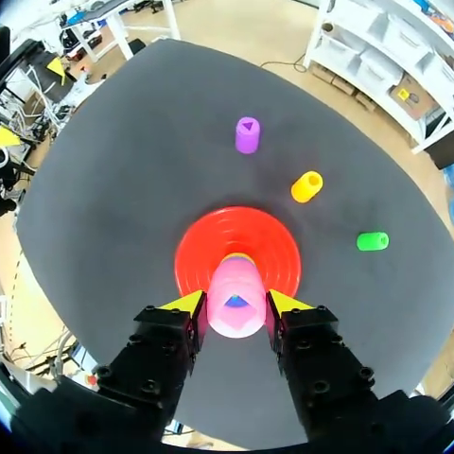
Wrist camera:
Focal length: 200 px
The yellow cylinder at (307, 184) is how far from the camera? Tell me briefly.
Close to 9.2 inches.
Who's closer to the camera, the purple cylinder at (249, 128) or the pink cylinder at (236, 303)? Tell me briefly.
Going with the pink cylinder.
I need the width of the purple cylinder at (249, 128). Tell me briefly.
Around 1.3 inches, I'd say.
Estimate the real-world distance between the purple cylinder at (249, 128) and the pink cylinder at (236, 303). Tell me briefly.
It's about 9.2 inches.
